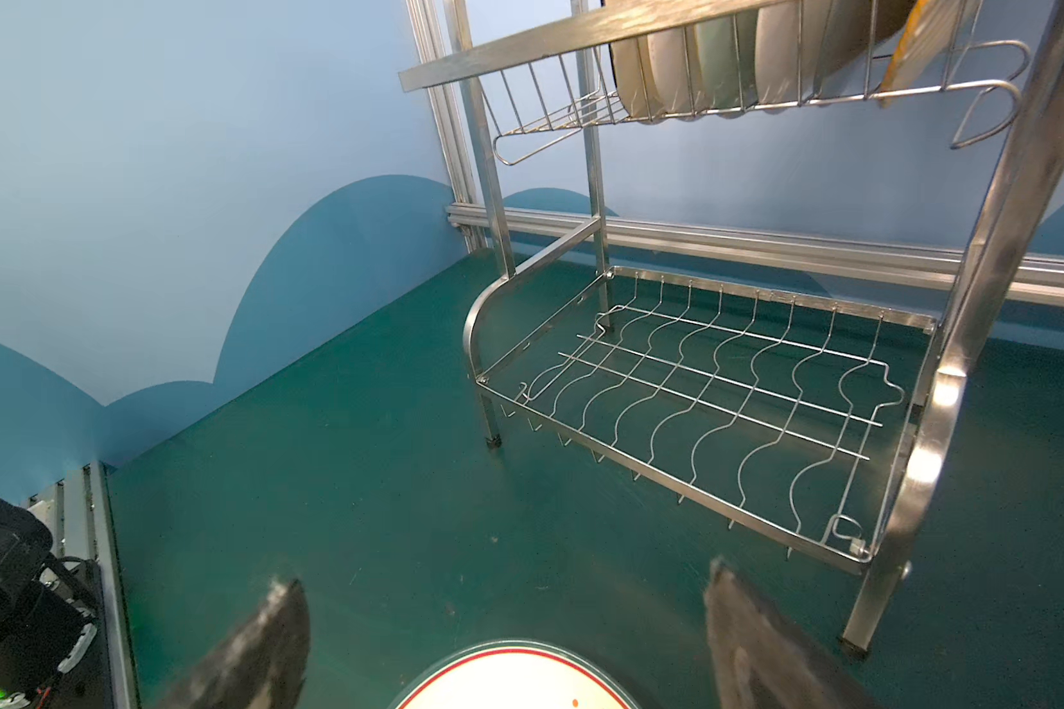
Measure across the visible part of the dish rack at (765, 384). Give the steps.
Real size ≈ 33.4 cm
Edges: (468, 123), (989, 329)
Apparent size = √((989 - 468)² + (329 - 123)²) = 560 px
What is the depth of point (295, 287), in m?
0.722
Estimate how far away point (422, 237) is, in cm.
85.8
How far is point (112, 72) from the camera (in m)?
0.517
